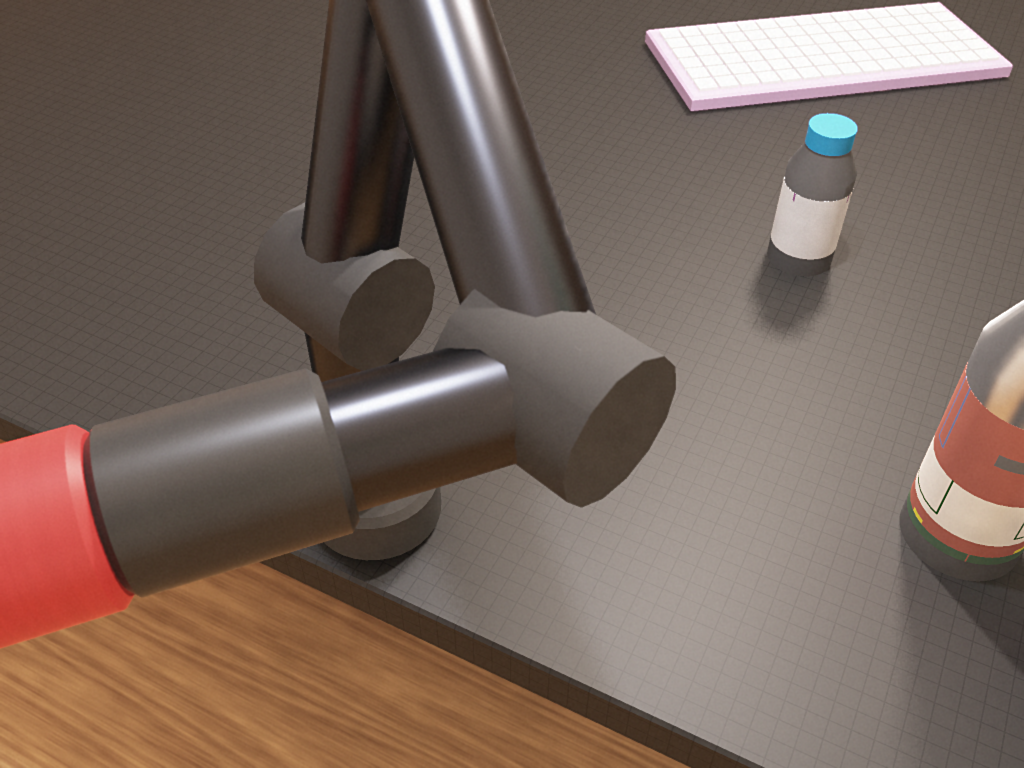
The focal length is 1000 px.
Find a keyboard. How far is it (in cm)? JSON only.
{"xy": [822, 56], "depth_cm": 89.5}
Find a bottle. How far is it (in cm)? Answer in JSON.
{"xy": [814, 198], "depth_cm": 65.7}
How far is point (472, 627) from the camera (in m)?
0.503
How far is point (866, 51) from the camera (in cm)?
90.7
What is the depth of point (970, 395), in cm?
46.5
